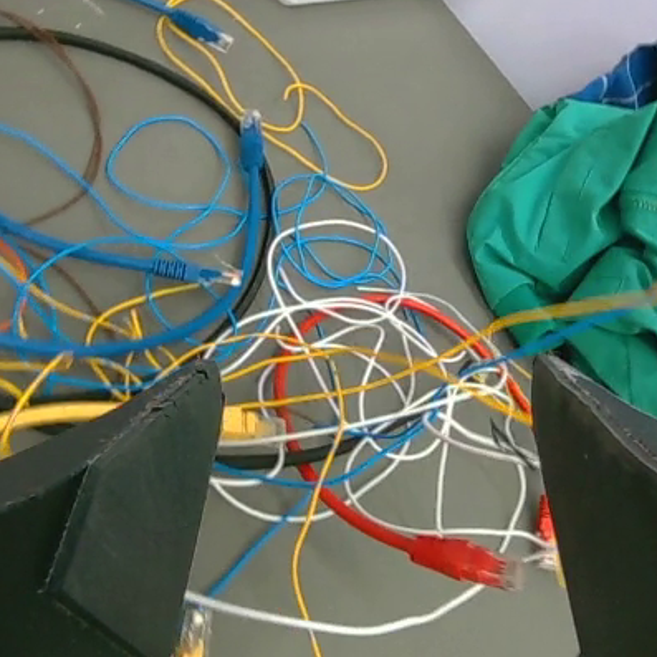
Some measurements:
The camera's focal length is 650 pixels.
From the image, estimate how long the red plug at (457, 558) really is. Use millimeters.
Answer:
43
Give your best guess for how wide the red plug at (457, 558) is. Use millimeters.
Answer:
14
